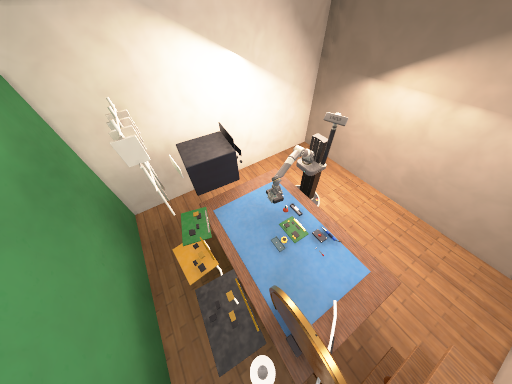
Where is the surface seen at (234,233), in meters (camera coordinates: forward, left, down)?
(1.991, 0.238, 0.459)

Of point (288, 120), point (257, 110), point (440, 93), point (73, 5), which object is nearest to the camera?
point (73, 5)

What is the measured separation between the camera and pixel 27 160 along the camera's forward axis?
53.71 inches

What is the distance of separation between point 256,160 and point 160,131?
1.955 meters

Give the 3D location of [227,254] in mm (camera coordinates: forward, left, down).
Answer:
(1844, 292, 641)

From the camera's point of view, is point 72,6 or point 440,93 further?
point 440,93

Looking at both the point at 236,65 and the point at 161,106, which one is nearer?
the point at 161,106

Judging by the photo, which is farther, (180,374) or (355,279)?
(180,374)

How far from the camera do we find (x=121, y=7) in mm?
1656

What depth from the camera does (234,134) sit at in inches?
125.62

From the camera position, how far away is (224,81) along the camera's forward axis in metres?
2.543

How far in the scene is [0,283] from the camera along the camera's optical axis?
2.763ft

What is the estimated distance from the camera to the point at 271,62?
2736mm

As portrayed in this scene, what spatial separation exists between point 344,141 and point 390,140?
2.645 ft

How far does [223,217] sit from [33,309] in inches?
57.49

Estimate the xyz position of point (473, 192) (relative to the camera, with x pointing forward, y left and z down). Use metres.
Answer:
(2.212, -2.675, 0.006)

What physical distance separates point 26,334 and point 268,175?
233.9cm

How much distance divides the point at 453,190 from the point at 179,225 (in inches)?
155.31

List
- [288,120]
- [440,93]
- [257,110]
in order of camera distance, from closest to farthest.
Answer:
[440,93]
[257,110]
[288,120]

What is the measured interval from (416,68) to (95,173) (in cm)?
427.0

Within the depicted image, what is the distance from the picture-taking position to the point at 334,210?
9.978 feet

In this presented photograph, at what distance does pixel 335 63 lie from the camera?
297.3cm

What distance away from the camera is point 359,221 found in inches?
113.54
